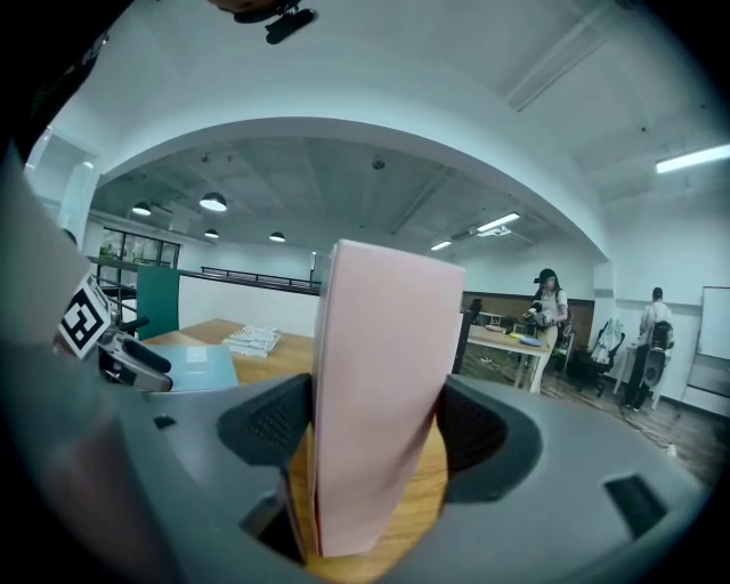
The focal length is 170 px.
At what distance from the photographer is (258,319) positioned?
2.661 ft

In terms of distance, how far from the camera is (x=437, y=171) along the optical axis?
9.250ft

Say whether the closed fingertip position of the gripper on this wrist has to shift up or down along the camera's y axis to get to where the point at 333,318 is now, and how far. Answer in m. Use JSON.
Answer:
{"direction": "up", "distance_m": 0.043}

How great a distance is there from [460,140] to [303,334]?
5.698 ft

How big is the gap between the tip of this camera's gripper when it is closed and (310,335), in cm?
82.6

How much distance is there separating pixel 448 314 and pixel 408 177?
3.98m

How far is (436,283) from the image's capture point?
0.07 metres

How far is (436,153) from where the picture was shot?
1.06 meters

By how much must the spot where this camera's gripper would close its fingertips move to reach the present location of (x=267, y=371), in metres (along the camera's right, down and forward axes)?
(-0.317, 0.198, 0.349)

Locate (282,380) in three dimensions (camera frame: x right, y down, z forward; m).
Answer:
(-0.044, 0.044, 0.073)

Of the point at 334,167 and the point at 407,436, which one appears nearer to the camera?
the point at 407,436

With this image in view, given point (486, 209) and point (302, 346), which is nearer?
point (302, 346)

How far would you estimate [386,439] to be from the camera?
0.07 m

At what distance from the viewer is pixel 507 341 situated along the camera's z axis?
4.434 feet

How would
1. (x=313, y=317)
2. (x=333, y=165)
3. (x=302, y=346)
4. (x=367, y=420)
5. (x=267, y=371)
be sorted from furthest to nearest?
(x=333, y=165) → (x=313, y=317) → (x=302, y=346) → (x=267, y=371) → (x=367, y=420)

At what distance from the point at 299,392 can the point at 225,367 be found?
1.402 feet

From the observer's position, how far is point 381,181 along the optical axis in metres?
3.48

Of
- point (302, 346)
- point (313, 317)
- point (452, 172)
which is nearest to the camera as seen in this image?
point (302, 346)

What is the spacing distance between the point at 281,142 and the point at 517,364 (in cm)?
623.7

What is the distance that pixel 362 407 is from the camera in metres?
0.07

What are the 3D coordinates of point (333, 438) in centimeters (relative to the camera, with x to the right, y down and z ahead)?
(-1.8, 7.0, 6.5)

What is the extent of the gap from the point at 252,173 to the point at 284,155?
114.8cm

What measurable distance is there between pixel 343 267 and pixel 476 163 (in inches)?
64.35

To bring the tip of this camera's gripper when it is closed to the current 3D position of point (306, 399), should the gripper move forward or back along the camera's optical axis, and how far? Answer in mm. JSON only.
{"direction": "back", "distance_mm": 28}

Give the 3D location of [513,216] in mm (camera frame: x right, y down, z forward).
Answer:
(2876, -1507, 2746)

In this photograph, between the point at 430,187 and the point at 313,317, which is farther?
the point at 430,187

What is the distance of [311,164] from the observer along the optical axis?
307.4 cm
